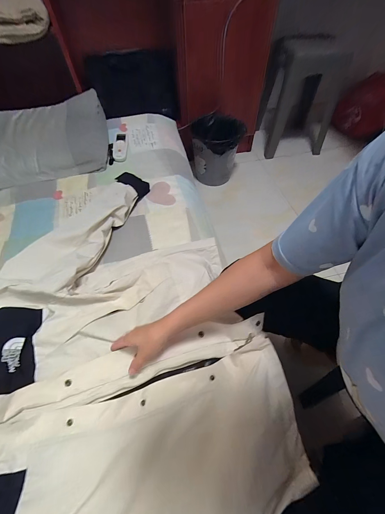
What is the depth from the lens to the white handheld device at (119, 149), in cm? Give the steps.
Edges: (121, 133), (119, 162)
Actual span across the line of sight ≈ 11.9 cm
Span in pixels = sqrt((121 - 119)^2 + (162 - 133)^2) = 29 px
Focal length ≈ 230 px
Depth = focal length * actual span / span in pixels = 230 * 11.9 / 29 = 94.4 cm
